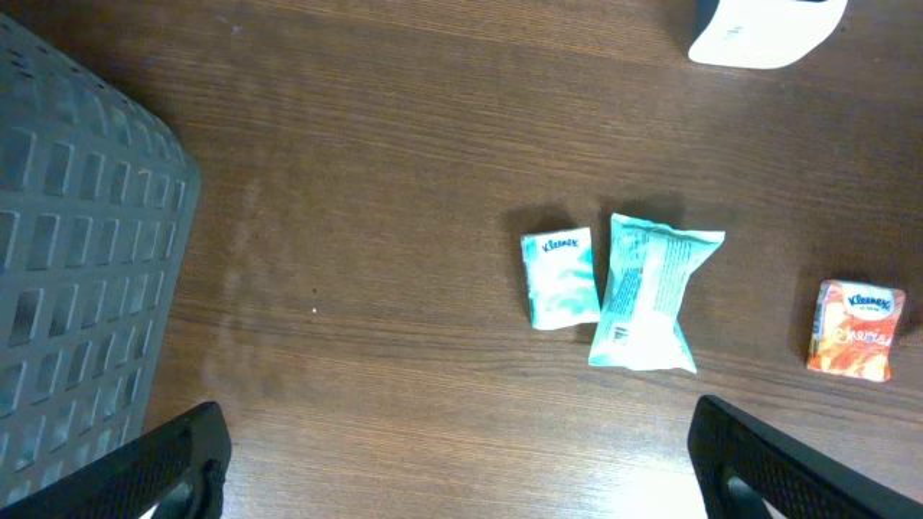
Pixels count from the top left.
| fingertip-to-white barcode scanner distance | 38.9 cm. |
| offset from gripper axis to the grey basket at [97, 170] | Left by 19.4 cm; up by 0.7 cm. |
| finger-to-small Kleenex pack at [555, 251] gap | 27.8 cm. |
| axial distance tip to the grey basket | 17.1 cm. |
